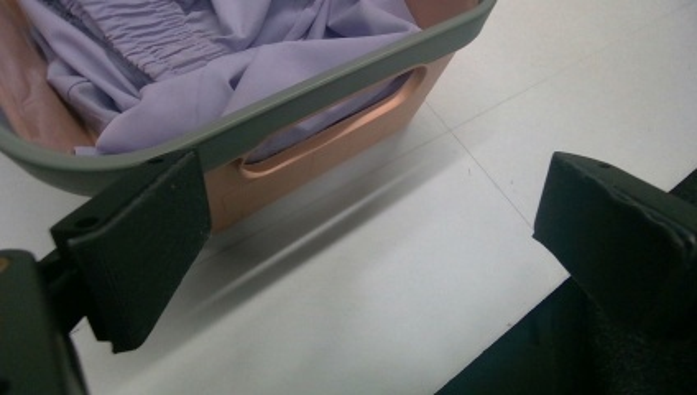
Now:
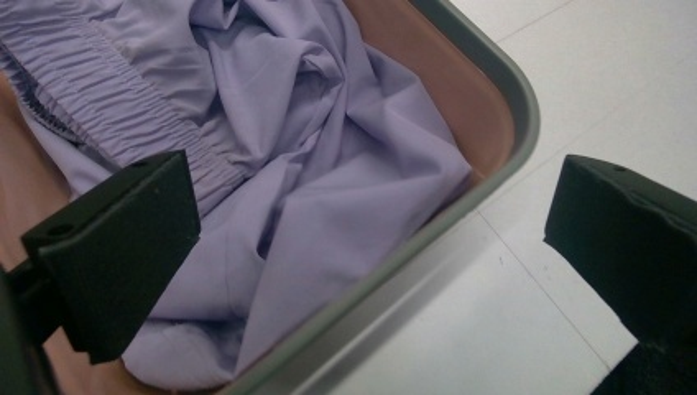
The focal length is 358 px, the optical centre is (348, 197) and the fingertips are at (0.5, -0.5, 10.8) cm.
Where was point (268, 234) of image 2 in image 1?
[241, 74]
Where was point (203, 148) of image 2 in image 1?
[187, 32]
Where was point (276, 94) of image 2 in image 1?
out of view
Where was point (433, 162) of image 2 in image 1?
[402, 26]
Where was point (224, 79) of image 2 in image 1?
out of view
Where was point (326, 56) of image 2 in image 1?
out of view
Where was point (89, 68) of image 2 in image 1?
out of view
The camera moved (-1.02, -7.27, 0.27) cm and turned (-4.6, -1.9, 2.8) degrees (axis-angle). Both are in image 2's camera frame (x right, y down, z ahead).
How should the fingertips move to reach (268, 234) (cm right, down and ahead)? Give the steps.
In image 1: (241, 74)
Lens distortion: small
Without the rotation = (241, 74) rotated by (4.6, 1.9, -2.8) degrees = (244, 48)
Parallax in y = 48 - 234 = -186 px
Pixels from centre = 48 - 197 = -149 px
Depth = (focal length * move down - pixels from centre * move ahead) / parallax = (358 * (-7.27) - (-149) * 0.27) / (-186) = (-2602.66 - (-40.23)) / (-186) = -2562.43 / (-186) = 13.8 cm
Right of the camera = (x - centre x) * depth / focal length = (268 - 348) * 13.8 / 358 = -3.1 cm
Down from the camera = (y - centre y) * depth / focal length = (234 - 197) * 13.8 / 358 = 1.4 cm
From the fingertips = (right, down, depth) - fingertips = (-3.1, 1.4, 13.8) - (0.5, -0.5, 10.8) = (-3.6, 1.9, 3.0) cm
Would the fingertips close on that exact spot? no
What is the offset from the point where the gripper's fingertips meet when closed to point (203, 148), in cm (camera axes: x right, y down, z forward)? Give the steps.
In image 1: (187, 32)
Lens distortion: small
Without the rotation = (187, 32) rotated by (4.6, 1.9, -2.8) degrees = (186, 7)
Parallax in y = 7 - 148 = -141 px
Pixels from centre = 7 - 197 = -190 px
Depth = (focal length * move down - pixels from centre * move ahead) / parallax = (358 * (-7.27) - (-190) * 0.27) / (-141) = (-2602.66 - (-51.3)) / (-141) = -2551.36 / (-141) = 18.1 cm
Right of the camera = (x - centre x) * depth / focal length = (203 - 348) * 18.1 / 358 = -7.3 cm
Down from the camera = (y - centre y) * depth / focal length = (148 - 197) * 18.1 / 358 = -2.5 cm
From the fingertips = (right, down, depth) - fingertips = (-7.3, -2.5, 18.1) - (0.5, -0.5, 10.8) = (-7.8, -2.0, 7.3) cm
Would the fingertips close on that exact spot? no
